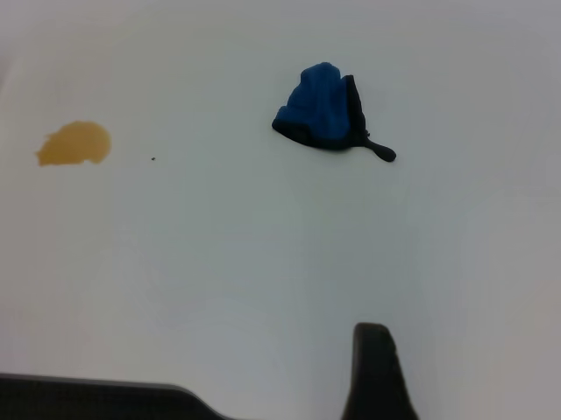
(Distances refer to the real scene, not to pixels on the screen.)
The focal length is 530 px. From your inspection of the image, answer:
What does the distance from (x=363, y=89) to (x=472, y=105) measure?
0.13 metres

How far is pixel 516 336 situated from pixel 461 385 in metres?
0.07

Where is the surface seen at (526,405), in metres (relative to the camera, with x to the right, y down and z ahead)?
(0.205, 0.157, 0.440)

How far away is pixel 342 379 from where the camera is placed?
457mm

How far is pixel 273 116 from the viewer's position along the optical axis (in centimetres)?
62.5

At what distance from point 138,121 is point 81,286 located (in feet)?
0.70

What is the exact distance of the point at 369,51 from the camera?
680 mm

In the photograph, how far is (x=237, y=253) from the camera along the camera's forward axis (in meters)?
0.53

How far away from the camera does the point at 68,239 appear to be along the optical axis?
0.54 m

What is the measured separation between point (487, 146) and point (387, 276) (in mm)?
203

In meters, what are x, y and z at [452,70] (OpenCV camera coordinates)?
(0.216, -0.177, 0.656)

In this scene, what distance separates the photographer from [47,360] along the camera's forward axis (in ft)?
1.57

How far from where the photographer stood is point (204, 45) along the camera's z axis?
695 mm

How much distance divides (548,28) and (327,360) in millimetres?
533

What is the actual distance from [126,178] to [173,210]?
0.07 m

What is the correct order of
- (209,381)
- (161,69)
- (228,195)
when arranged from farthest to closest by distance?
(161,69) → (228,195) → (209,381)

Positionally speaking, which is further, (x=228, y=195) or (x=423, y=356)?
(x=228, y=195)

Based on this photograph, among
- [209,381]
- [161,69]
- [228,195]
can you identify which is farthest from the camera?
[161,69]

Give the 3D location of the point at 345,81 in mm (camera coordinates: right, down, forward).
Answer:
(81, -154, 620)

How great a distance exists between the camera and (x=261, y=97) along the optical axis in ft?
2.11

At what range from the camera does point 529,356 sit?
46.2 cm

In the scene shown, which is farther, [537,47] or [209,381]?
[537,47]
